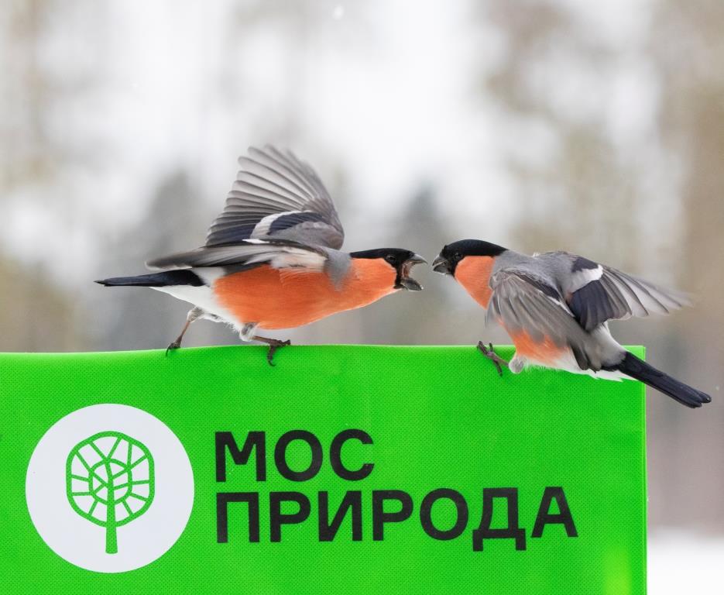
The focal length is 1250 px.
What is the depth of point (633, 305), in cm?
58.6
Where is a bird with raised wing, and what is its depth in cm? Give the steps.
Pixel: (276, 257)
Edges: (99, 280), (417, 255)
Size in the image = √((417 − 99)² + (280 − 255)²) = 319 px
True size ≈ 15.5 cm
Distance from the camera = focal length × true size ÷ size in the image = 1250 × 15.5 ÷ 319 = 60.7 cm
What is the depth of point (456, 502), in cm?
55.9
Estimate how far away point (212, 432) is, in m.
0.55
